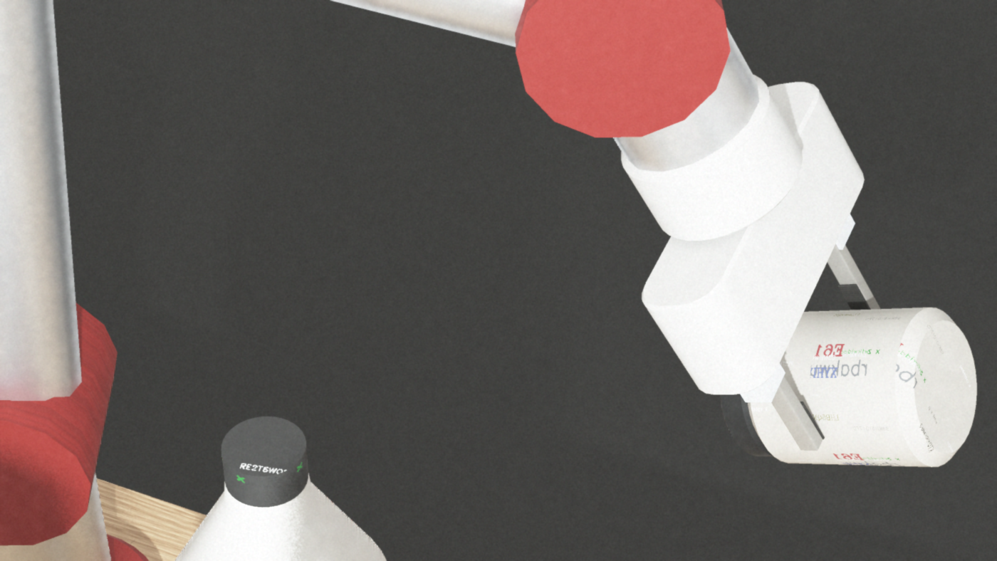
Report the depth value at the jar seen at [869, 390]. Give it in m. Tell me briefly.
Approximately 0.825 m.
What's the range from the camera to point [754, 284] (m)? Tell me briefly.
0.778 m from the camera.
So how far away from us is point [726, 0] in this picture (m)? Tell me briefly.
Its depth is about 2.643 m.
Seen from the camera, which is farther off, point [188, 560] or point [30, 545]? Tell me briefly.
Point [30, 545], by depth.
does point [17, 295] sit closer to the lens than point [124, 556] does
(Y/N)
Y
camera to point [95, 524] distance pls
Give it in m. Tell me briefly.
0.911 m.
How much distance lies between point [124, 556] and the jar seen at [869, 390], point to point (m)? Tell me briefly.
roughly 0.407 m
